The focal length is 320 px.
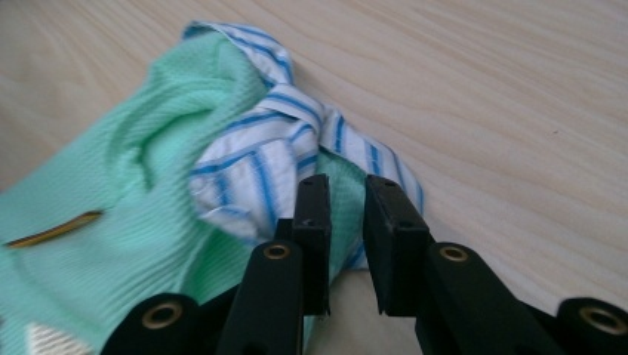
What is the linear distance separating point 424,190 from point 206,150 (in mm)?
92

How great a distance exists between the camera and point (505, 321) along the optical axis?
1.95 inches

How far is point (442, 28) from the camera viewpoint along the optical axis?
0.597 feet

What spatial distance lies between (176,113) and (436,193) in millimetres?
124

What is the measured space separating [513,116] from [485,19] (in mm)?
67

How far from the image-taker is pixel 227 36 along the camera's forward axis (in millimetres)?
154

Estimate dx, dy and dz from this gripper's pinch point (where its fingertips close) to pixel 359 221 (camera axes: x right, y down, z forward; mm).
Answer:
(8, 9, 3)

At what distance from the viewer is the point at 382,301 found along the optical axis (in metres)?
0.077

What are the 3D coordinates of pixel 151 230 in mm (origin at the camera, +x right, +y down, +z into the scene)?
(-53, 17, 105)

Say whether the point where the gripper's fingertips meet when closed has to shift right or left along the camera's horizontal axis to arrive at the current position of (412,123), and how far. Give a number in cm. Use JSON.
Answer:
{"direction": "right", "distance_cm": 3.9}

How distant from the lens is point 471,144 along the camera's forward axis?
0.149 m

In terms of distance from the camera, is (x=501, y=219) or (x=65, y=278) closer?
(x=65, y=278)

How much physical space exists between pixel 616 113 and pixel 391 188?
137mm

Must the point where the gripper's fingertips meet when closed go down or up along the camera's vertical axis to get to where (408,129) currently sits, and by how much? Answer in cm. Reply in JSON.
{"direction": "up", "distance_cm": 3.0}

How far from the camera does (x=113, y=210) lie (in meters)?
0.123

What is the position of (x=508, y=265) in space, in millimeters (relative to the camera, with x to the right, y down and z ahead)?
(76, 34, 125)

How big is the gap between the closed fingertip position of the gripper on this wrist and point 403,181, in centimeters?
3.2

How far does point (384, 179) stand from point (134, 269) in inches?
3.14

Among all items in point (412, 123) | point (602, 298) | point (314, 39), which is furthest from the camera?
point (314, 39)

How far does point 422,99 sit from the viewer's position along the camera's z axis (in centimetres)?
16.2

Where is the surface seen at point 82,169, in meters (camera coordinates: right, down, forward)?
(-0.096, -0.003, 0.133)

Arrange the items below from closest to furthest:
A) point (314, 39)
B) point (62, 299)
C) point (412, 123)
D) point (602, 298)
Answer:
point (62, 299) → point (602, 298) → point (412, 123) → point (314, 39)

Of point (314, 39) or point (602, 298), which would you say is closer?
point (602, 298)

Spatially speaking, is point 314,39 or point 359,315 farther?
point 314,39

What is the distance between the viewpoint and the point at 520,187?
138 mm

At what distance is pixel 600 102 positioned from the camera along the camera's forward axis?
0.153m

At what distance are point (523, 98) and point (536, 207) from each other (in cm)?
5.8
